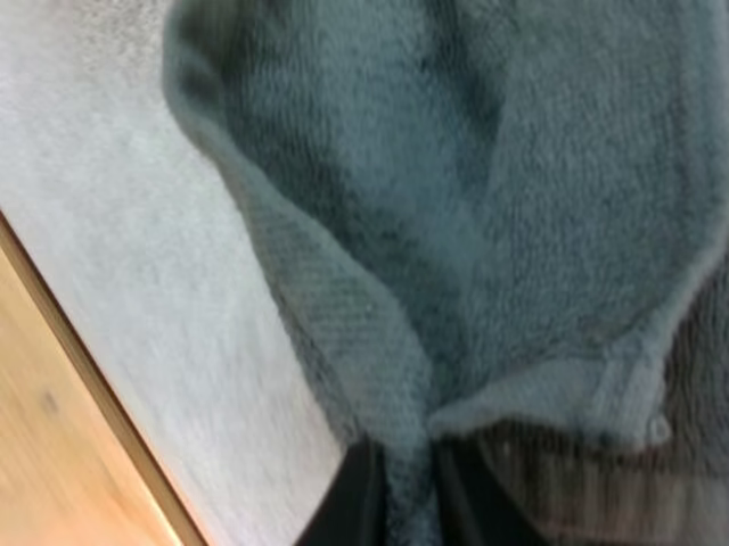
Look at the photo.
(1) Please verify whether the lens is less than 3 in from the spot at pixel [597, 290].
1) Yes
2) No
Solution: 2
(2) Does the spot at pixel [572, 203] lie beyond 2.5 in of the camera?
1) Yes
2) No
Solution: 1
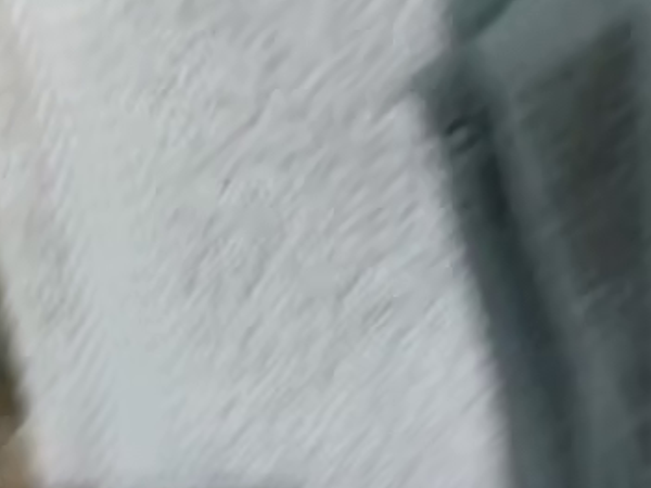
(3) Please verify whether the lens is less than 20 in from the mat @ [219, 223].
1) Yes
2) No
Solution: 1
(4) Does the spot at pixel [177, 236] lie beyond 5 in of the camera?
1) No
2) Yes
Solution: 2
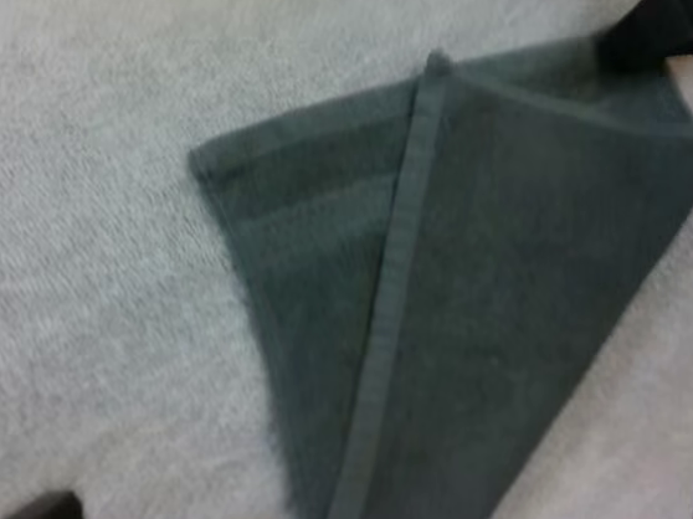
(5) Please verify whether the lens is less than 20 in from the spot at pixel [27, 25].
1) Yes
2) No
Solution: 1
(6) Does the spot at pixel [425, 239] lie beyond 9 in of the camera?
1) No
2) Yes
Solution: 2
